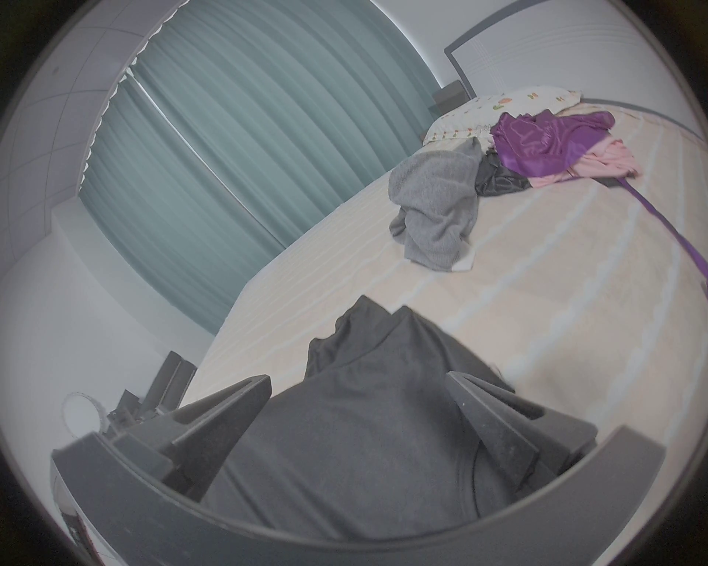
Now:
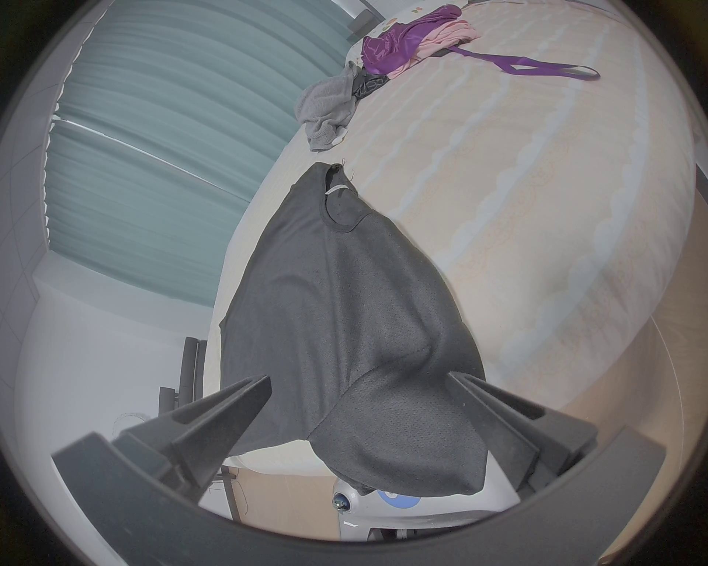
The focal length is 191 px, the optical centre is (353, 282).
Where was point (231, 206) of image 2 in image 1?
[261, 241]
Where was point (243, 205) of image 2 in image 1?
[277, 246]
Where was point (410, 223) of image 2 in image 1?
out of view
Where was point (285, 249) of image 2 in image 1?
[338, 451]
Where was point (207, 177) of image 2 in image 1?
[250, 205]
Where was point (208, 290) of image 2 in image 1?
[211, 313]
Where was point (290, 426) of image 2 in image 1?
out of view
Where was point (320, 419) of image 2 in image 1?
out of view
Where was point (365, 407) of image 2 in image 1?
out of view
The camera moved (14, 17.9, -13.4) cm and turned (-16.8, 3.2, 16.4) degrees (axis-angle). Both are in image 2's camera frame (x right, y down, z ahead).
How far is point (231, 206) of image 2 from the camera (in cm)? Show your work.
In image 1: (261, 241)
Lens distortion: too large to triangulate
Estimated depth ≈ 146.7 cm
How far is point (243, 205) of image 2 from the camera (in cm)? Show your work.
In image 1: (277, 246)
Lens distortion: too large to triangulate
Estimated depth ≈ 150.4 cm
